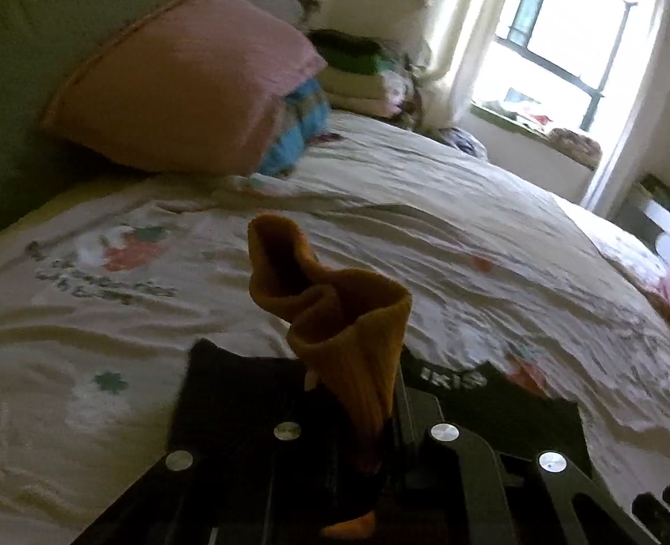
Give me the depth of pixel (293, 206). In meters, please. 0.605 meters
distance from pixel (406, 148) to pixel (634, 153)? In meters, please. 2.293 meters
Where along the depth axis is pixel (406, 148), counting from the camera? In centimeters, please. 127.4 centimeters
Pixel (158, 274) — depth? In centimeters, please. 40.6 centimeters
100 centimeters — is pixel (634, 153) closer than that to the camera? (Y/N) N
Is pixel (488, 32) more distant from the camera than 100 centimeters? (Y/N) Y
